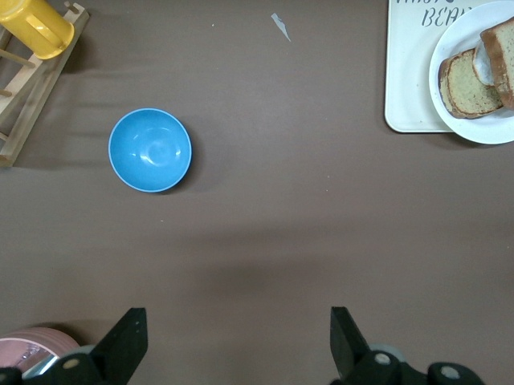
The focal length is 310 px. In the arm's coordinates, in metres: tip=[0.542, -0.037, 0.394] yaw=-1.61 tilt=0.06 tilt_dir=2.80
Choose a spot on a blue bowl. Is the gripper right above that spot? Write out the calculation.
Blue bowl: pixel (148, 142)
Where the gripper would land: (257, 199)
Error right in the picture ~ -0.186 m
Error up in the picture ~ 0.105 m
Picture right, in the arm's axes = (cos(yaw), sin(yaw)) = (cos(-1.61), sin(-1.61)) = (-0.039, -0.999)
Picture up, in the arm's axes = (-sin(yaw), cos(yaw)) = (0.999, -0.039)
Move = error right * picture right + error up * picture up = -0.186 * (-0.039, -0.999) + 0.105 * (0.999, -0.039) = (0.112, 0.182) m
Goal = tip + move = (0.542, -0.037) + (0.112, 0.182) = (0.654, 0.145) m
Length of the move = sqrt(0.112**2 + 0.182**2) = 0.214 m
Lined up (within 0.02 m)? 0.214 >= 0.02, so no
